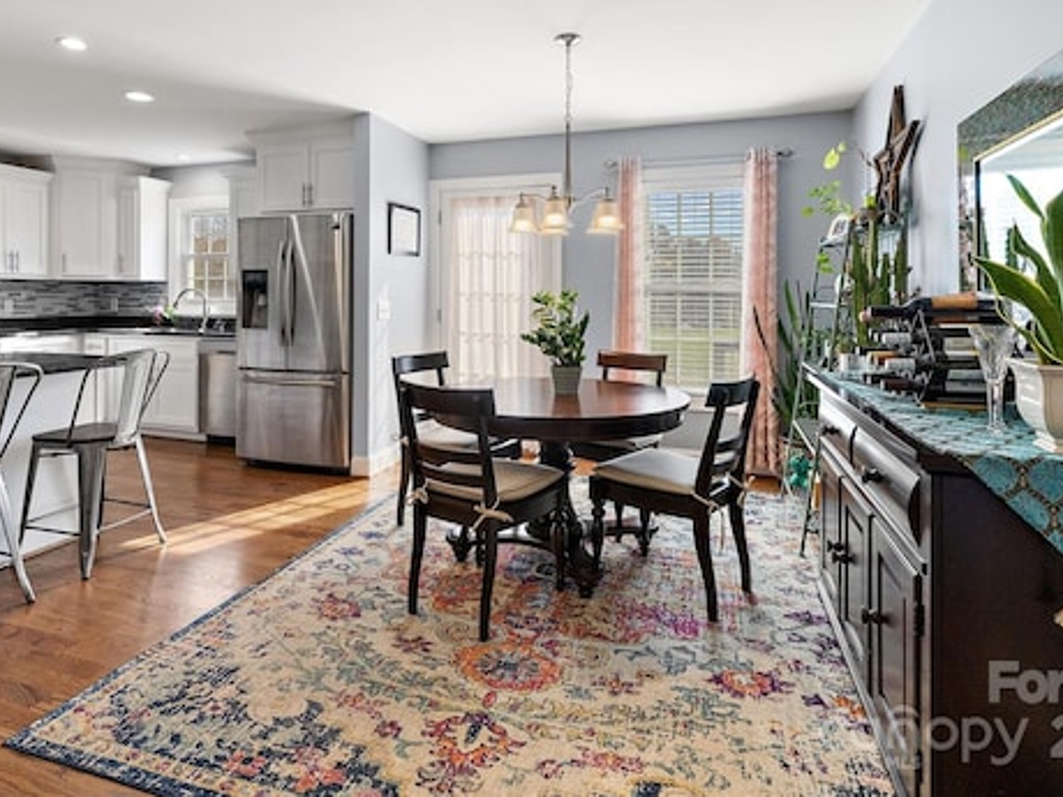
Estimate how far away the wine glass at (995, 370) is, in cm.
160.7
